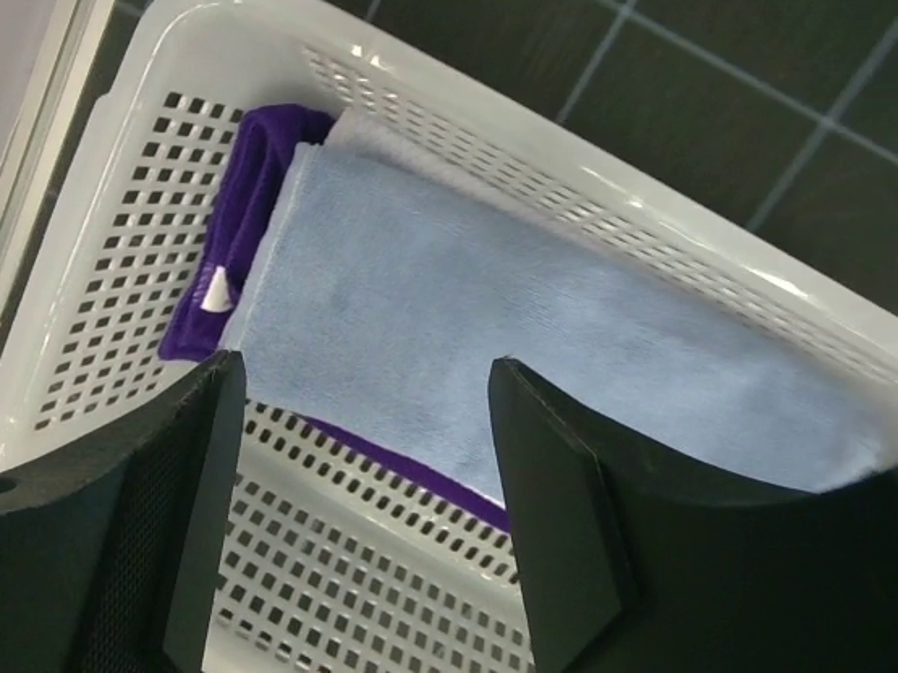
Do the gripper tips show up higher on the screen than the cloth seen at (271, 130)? no
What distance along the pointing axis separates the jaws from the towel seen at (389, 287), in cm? 9.2cm
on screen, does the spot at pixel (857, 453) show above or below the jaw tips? below
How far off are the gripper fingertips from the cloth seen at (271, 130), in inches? 6.0in
